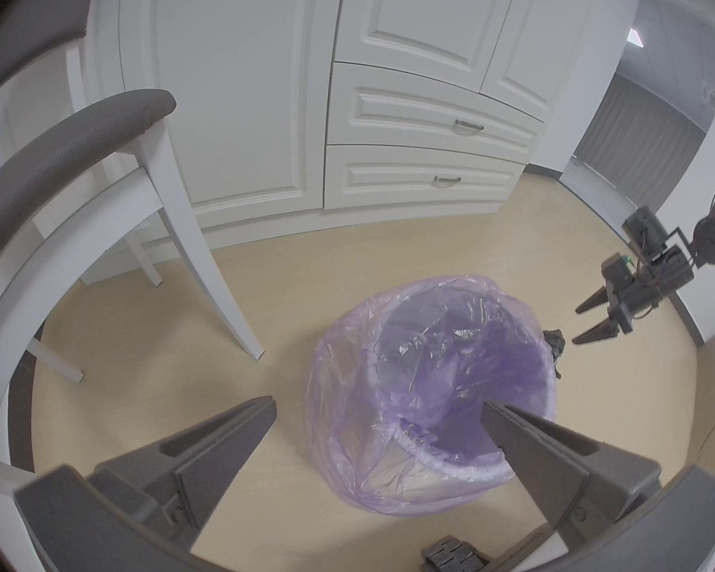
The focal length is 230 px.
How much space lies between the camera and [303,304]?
0.521m

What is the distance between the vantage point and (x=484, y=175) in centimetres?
69.5

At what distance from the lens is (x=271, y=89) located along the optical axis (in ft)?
1.130

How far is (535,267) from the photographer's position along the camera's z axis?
71.0cm

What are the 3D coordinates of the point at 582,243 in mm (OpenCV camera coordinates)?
(1268, -254, 928)

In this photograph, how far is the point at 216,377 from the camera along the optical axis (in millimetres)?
394

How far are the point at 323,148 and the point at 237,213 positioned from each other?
266 millimetres

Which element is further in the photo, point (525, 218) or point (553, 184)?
point (553, 184)

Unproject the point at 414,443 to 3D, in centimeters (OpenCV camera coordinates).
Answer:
(4.6, 13.4, 16.5)

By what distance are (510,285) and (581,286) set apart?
0.446m

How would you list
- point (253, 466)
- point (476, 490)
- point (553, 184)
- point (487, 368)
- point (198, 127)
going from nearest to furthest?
point (476, 490) → point (487, 368) → point (253, 466) → point (198, 127) → point (553, 184)

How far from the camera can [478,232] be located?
79.3 centimetres

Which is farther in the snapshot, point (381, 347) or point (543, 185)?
point (543, 185)

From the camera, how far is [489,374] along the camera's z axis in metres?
0.271

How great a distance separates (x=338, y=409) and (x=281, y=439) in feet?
0.755

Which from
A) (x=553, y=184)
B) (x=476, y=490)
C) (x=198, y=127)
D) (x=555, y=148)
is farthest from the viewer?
(x=553, y=184)

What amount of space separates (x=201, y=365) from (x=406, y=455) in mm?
435

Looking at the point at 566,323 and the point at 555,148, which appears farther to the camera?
the point at 555,148

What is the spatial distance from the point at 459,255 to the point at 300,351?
21.92 inches

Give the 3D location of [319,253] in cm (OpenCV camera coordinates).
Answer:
(-10.6, -8.9, 62.8)

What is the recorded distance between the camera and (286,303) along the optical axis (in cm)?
52.0

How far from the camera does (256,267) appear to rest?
578 mm
